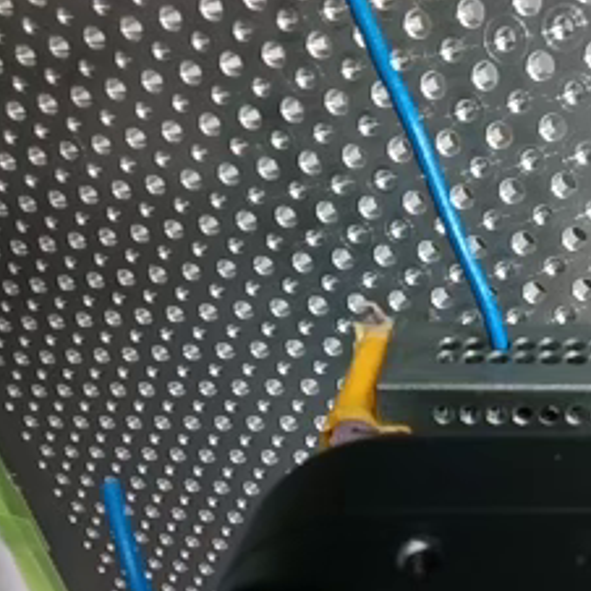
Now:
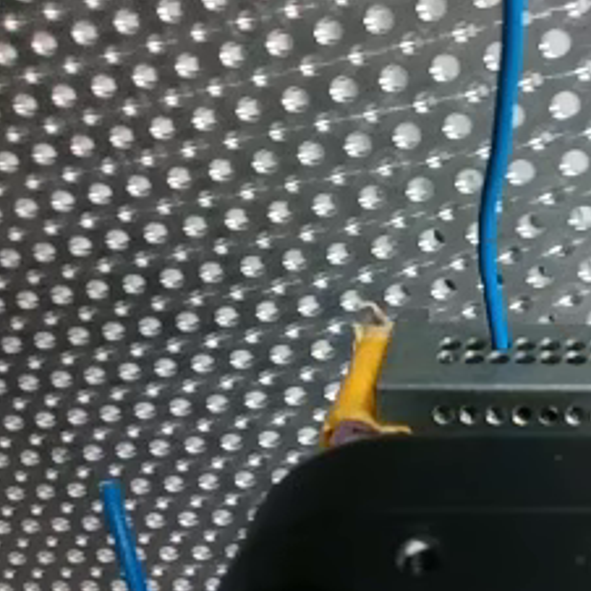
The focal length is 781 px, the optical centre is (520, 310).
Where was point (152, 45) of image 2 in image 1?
out of view
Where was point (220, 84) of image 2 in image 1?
out of view
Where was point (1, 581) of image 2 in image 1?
hidden
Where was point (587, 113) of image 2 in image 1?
out of view
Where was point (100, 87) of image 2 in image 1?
out of view
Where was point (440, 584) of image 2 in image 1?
on the gripper
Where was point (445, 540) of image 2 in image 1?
on the gripper
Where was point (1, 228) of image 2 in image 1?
[349, 120]
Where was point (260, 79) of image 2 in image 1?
out of view
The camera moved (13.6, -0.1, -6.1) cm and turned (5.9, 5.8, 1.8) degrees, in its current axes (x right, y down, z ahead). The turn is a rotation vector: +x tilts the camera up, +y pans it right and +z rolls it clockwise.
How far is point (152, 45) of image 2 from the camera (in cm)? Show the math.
In image 1: out of view, so can't triangulate
Depth by eye ≈ 29.8 cm
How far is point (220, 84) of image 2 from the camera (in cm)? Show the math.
In image 1: out of view, so can't triangulate
Depth by eye ≈ 29.9 cm
